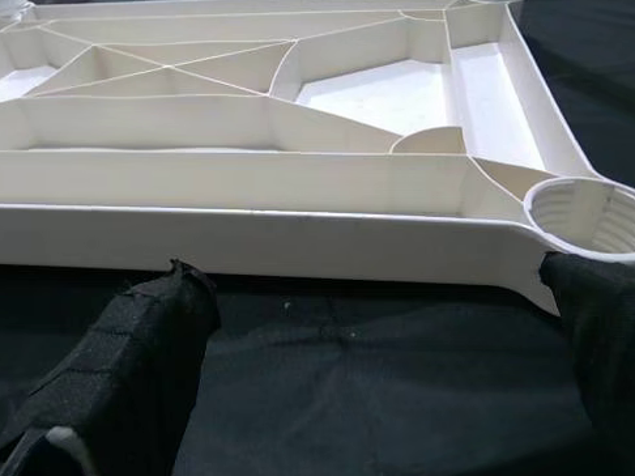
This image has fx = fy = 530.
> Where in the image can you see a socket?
(597, 217)
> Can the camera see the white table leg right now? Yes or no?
no
